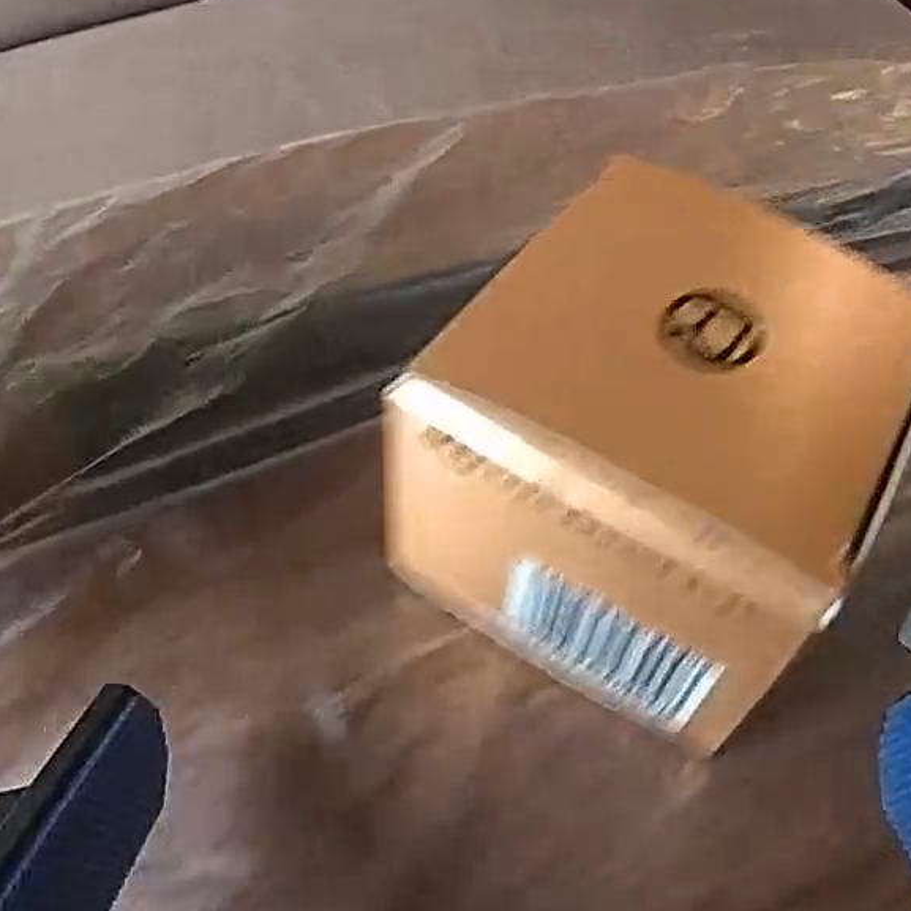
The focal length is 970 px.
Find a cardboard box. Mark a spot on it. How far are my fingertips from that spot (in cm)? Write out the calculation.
Where the fingertips would meet: at (516, 705), depth: about 13.1 cm
Cardboard box: at (652, 446), depth: about 10.3 cm
Ahead = object depth - fingertip depth = 10.3 - 13.1 = -2.8 cm
Right of the fingertips: about 1.5 cm
Down from the fingertips: about -3.5 cm
Straight-line distance = sqrt(ahead^2 + right^2 + down^2) = sqrt((-2.8)^2 + 1.5^2 + (-3.5)^2) = 4.7 cm
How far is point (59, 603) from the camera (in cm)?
13.4
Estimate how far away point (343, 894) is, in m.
0.115
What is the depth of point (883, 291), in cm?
12.1
